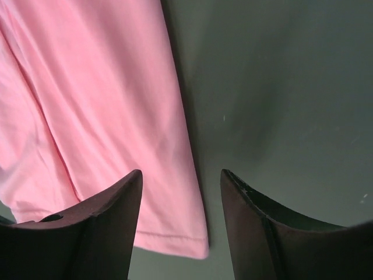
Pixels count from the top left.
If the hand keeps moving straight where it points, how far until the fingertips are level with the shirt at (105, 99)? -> 5.4 cm
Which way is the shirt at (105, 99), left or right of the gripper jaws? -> left
